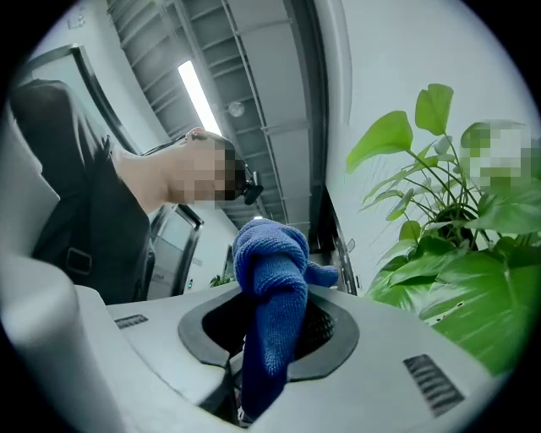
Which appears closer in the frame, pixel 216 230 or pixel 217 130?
pixel 217 130

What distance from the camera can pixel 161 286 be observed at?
65.39 inches

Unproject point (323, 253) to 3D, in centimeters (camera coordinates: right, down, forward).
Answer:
(160.2, 112.9, 366.5)

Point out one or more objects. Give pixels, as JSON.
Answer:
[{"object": "blue cloth", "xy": [272, 271]}]

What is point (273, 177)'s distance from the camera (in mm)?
2723

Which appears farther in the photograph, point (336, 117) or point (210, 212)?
point (210, 212)

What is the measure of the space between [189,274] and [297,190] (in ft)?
9.32

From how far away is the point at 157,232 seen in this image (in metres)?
1.81

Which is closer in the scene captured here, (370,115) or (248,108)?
(370,115)

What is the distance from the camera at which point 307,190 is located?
8.245 feet

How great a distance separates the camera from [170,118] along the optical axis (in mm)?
1594

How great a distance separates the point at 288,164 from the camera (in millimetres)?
2047

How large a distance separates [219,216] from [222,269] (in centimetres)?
154.1

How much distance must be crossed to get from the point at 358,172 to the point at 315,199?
6.475 ft

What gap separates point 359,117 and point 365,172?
1.722 ft

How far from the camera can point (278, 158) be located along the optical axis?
1.97 m

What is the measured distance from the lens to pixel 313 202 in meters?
3.21

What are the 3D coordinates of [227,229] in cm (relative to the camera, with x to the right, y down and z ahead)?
(-136.7, 42.1, 393.0)
